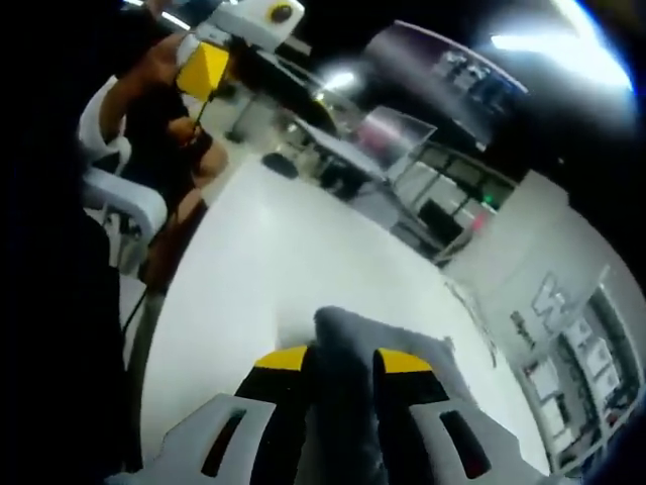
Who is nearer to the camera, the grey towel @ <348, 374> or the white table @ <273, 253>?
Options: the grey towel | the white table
the grey towel
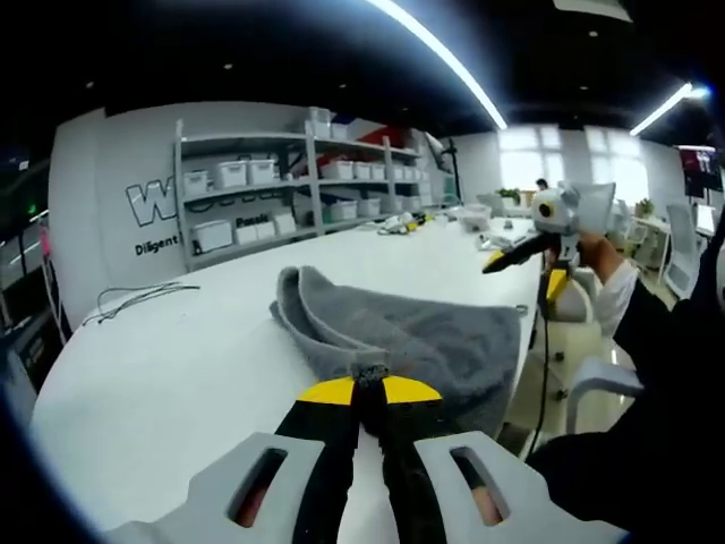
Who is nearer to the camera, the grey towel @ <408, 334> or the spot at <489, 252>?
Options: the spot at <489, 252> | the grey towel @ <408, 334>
the grey towel @ <408, 334>
